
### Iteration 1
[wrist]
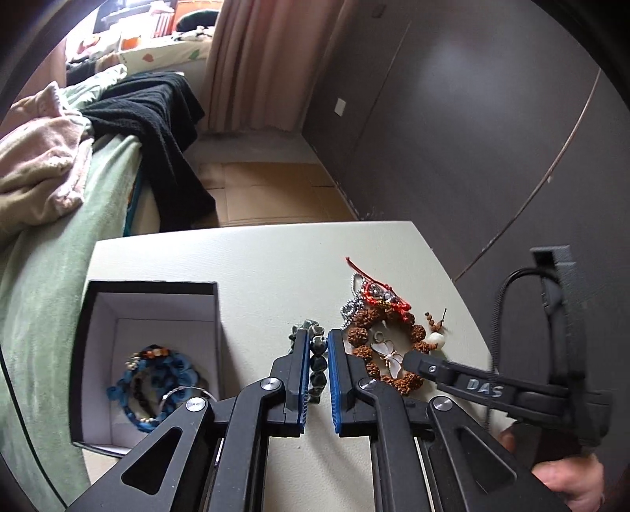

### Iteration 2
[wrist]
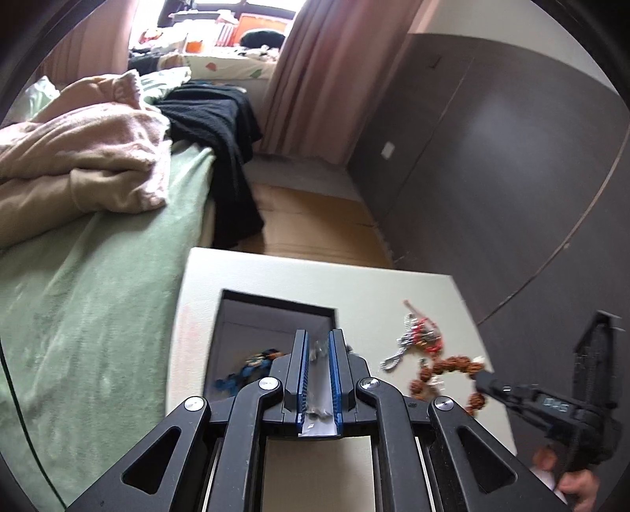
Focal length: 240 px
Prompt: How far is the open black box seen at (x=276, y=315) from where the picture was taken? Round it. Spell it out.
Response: twenty-one centimetres

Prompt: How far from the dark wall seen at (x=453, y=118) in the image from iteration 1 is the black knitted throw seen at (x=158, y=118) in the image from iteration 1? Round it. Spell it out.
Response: eighty-one centimetres

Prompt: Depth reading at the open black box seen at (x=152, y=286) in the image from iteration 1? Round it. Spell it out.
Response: thirteen centimetres

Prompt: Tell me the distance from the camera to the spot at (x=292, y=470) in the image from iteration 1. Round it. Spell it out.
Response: thirteen centimetres

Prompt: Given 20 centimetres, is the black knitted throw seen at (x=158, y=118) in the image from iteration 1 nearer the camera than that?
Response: nope

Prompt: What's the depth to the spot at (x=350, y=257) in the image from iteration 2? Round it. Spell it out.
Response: one hundred four centimetres

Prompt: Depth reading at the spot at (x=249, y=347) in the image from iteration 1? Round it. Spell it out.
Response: eighteen centimetres

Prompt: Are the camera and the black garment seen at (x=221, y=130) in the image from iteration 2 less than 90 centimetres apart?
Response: yep

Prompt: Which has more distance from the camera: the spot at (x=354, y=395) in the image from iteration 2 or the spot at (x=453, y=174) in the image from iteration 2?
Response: the spot at (x=453, y=174) in the image from iteration 2

